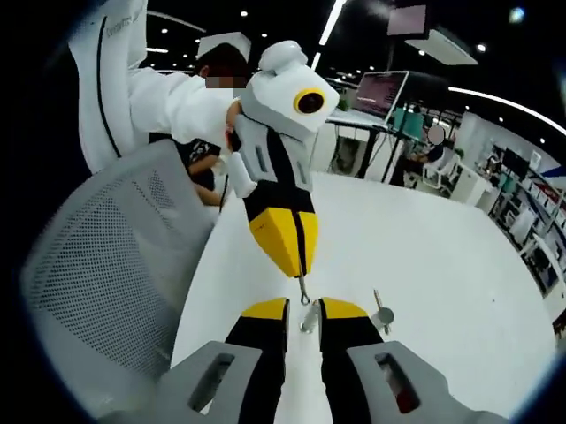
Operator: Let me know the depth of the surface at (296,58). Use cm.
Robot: Roughly 11.9 centimetres.
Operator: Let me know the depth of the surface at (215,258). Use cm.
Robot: Roughly 24.8 centimetres.
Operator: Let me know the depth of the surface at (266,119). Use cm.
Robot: Roughly 13.9 centimetres.
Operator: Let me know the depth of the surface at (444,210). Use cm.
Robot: Roughly 50.7 centimetres.
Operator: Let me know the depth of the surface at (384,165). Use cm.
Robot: Roughly 190.9 centimetres.
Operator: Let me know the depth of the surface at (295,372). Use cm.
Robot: Roughly 14.1 centimetres.
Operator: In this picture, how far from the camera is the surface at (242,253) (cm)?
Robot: Roughly 26.4 centimetres.
